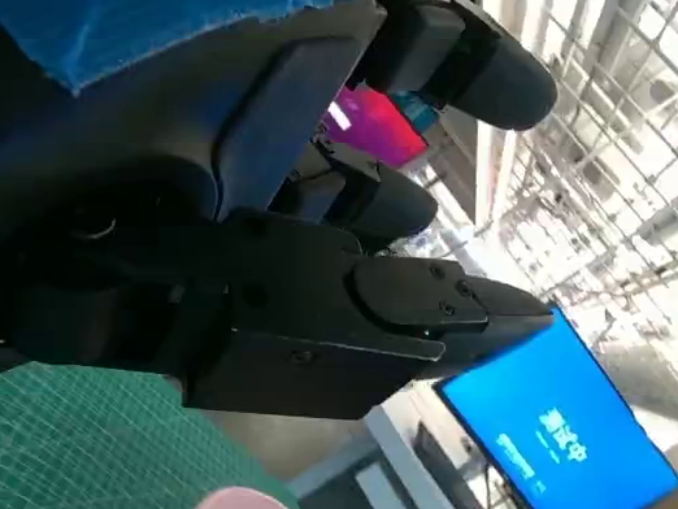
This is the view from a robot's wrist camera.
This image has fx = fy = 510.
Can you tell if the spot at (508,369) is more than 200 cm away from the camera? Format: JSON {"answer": false}
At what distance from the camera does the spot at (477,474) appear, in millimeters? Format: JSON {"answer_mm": 1219}
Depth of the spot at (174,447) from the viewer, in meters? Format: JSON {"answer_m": 0.455}
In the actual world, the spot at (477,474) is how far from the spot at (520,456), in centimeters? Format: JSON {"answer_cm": 16.4}
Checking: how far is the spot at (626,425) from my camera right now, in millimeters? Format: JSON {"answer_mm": 1100}
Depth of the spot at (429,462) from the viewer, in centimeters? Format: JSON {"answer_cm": 105.3}
